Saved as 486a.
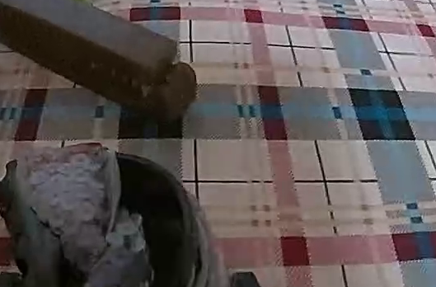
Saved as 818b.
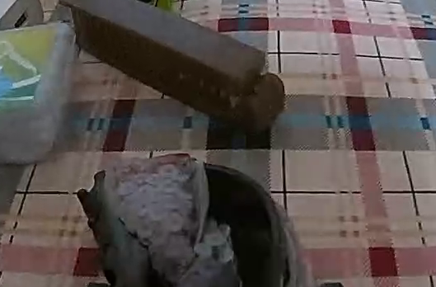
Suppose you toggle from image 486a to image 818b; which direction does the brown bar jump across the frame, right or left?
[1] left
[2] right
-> [2]
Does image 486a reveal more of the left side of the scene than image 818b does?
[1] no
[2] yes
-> [1]
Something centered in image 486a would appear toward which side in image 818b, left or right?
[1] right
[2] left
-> [1]
